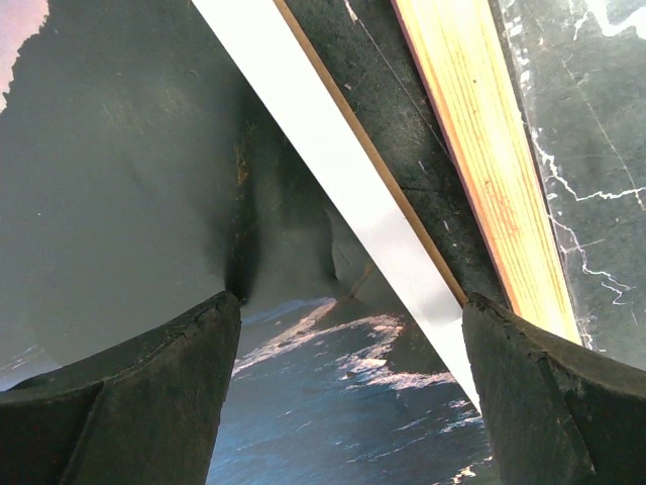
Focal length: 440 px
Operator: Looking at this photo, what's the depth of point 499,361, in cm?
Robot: The camera is 10.8 centimetres from point 499,361.
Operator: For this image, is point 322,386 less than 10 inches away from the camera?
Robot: yes
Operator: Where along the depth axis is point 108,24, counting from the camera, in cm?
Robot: 10.7 centimetres from the camera.
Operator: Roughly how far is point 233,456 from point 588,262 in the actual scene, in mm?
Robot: 173 millimetres
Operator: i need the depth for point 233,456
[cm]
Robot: I'd say 20.4 centimetres.
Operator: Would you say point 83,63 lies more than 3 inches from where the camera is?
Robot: yes
